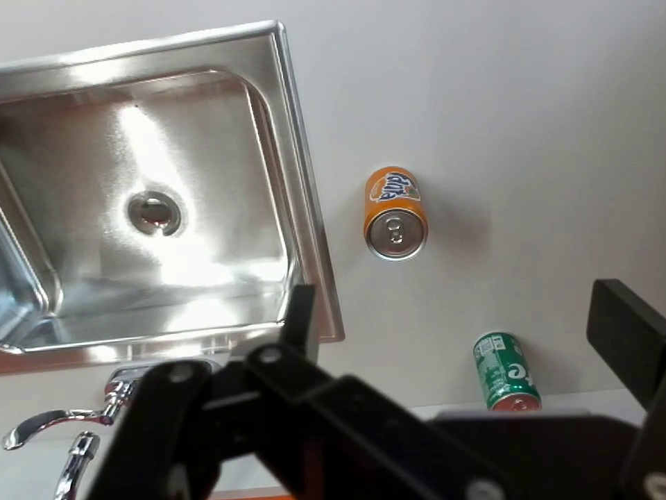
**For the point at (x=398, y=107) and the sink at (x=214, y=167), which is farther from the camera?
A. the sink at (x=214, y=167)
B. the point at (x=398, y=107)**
A

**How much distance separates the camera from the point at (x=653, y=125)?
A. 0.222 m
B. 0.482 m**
B

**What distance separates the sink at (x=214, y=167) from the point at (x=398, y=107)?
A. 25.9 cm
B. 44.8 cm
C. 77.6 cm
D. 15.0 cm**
A

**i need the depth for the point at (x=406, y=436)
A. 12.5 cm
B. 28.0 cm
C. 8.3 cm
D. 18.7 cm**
C

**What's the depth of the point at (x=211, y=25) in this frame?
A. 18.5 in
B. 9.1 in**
A

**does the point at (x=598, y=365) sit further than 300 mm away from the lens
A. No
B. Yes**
B

